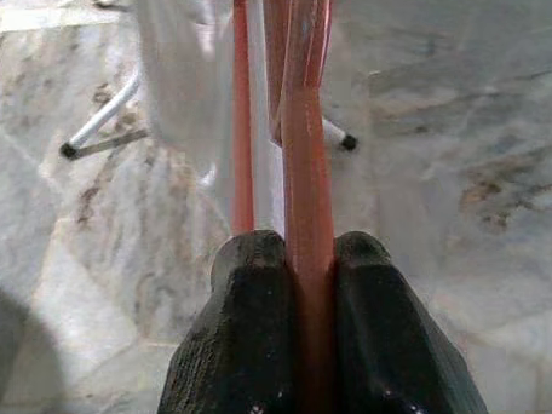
Of the surface at (x=501, y=361) and the surface at (x=80, y=207), the shallower in depth is the surface at (x=501, y=361).
